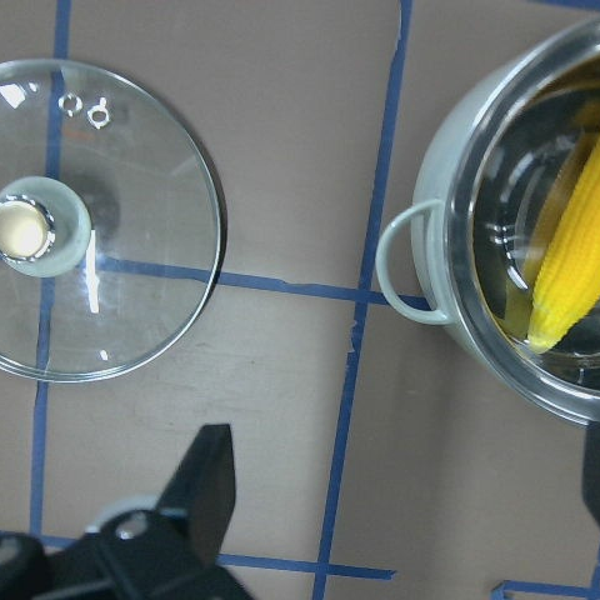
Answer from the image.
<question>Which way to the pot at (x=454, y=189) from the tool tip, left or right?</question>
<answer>right</answer>
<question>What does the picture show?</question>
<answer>A robot gripper's view of a surface marked with a blue tape grid, with a clear glass lid on the left and a light-colored pot holding a yellow corn cob on the right.</answer>
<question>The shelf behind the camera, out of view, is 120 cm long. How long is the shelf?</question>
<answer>The shelf is 120 cm long.</answer>
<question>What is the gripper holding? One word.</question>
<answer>Nothing</answer>
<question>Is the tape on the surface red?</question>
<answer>No, the tape on the surface is blue.</answer>
